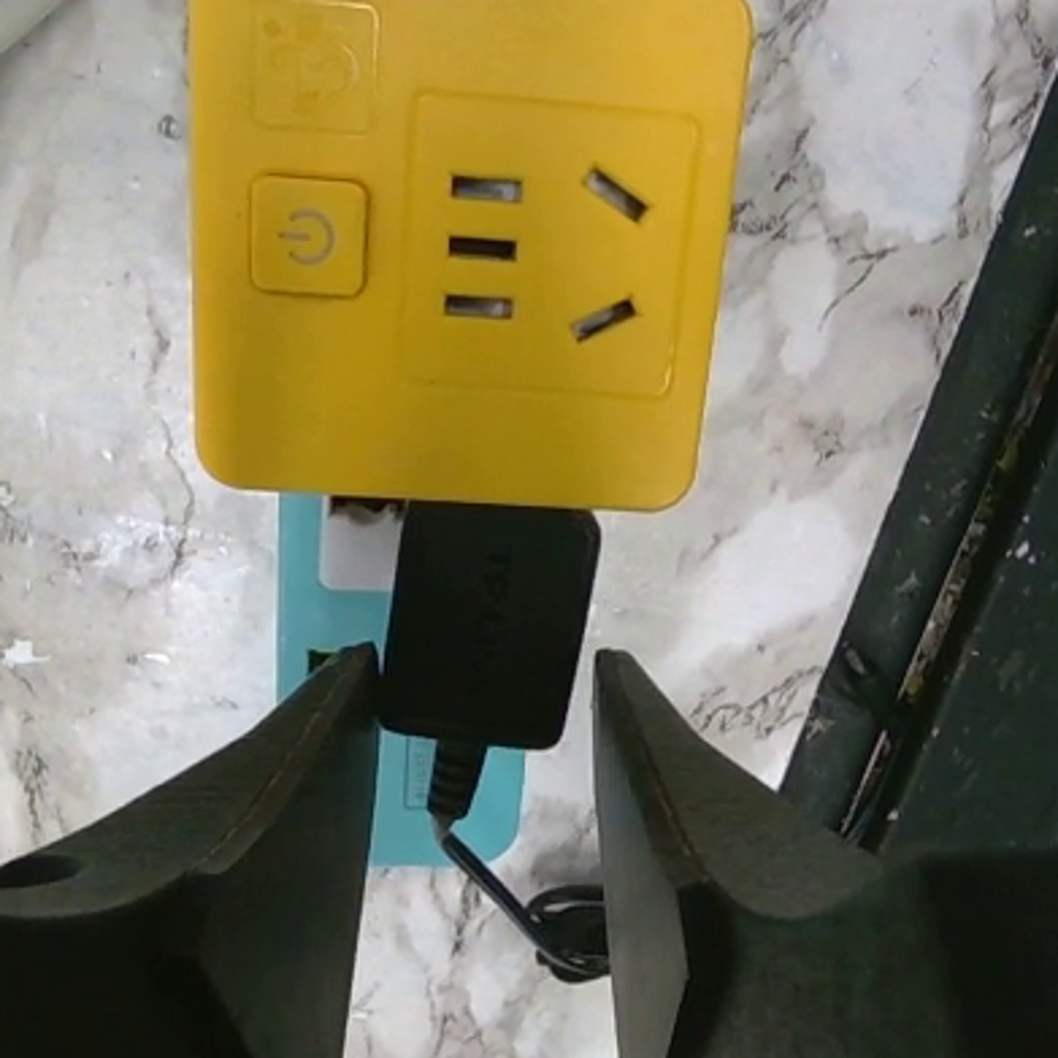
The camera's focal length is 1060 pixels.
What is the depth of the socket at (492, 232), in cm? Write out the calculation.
True size ≈ 5.8 cm
Opposite edges: (194, 205), (722, 253)
Apparent size = √((722 - 194)² + (253 - 205)²) = 530 px
Depth = focal length · true size / apparent size = 1060 · 5.8 / 530 = 11.6 cm
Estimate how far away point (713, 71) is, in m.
0.11
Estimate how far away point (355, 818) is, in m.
0.12
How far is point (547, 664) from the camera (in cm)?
14.1
